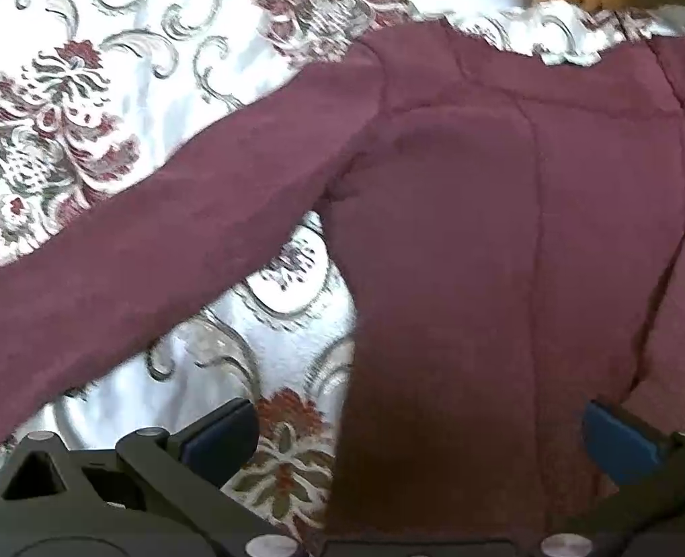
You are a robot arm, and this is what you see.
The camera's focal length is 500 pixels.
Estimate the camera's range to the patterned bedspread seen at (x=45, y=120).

29.9cm

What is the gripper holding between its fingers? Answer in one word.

Nothing

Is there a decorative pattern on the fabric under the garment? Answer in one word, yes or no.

Yes

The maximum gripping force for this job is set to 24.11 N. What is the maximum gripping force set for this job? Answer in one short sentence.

The maximum gripping force is 24.11 N.

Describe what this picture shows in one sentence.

A dark red long-sleeved garment is spread out on a white fabric with a floral and scroll pattern, with two open gripper fingers at the bottom of the view.

